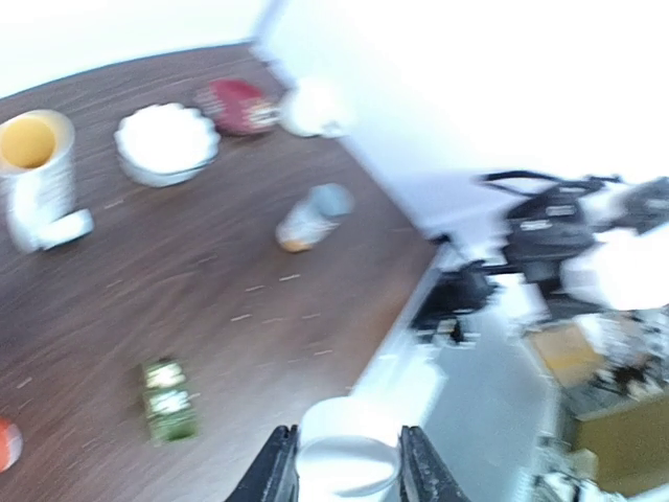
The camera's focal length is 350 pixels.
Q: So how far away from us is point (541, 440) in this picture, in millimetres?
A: 698 mm
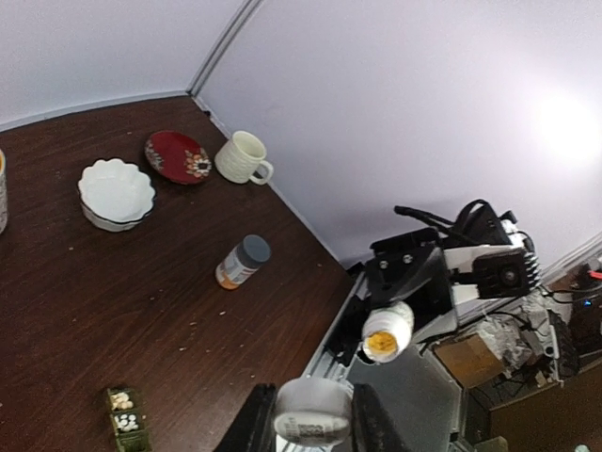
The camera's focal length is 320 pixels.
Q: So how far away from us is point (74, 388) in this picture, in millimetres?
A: 294 mm
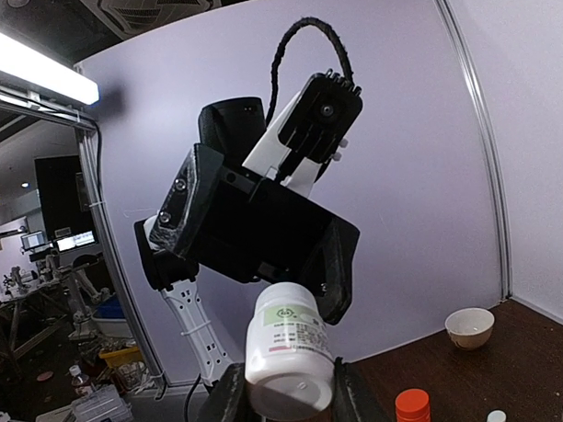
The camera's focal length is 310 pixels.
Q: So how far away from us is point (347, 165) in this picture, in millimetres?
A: 707 mm
